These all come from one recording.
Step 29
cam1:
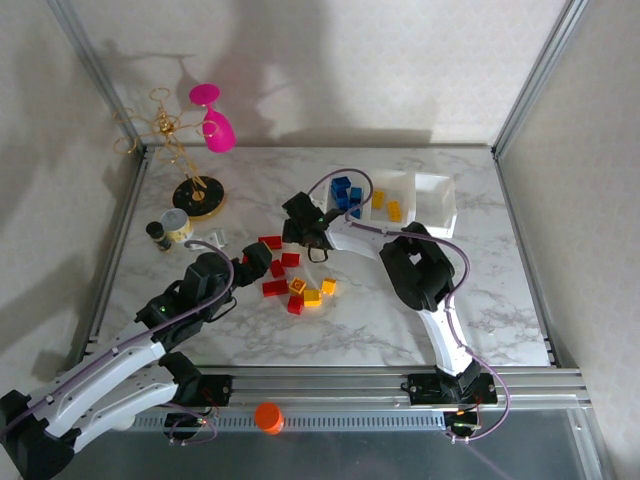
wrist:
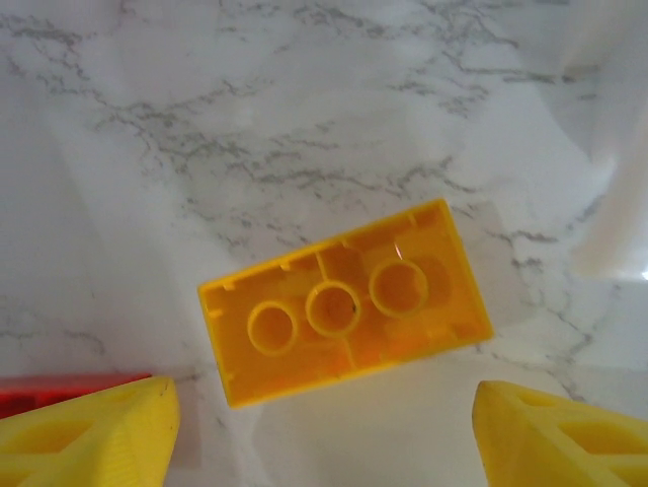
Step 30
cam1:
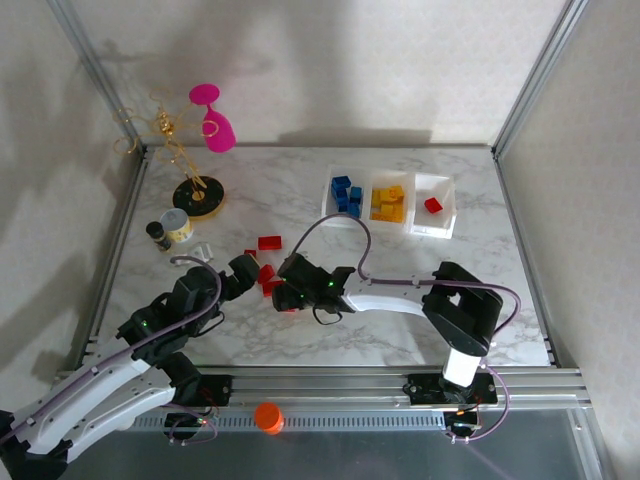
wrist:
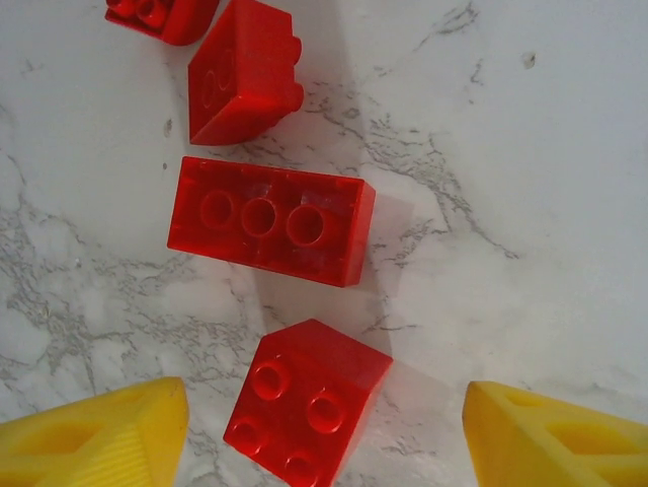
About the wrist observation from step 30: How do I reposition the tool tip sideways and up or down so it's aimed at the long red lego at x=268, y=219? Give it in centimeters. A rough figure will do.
Left: 2 centimeters; up: 3 centimeters
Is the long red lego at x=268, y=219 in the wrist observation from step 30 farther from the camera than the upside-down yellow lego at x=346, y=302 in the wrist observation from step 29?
Yes
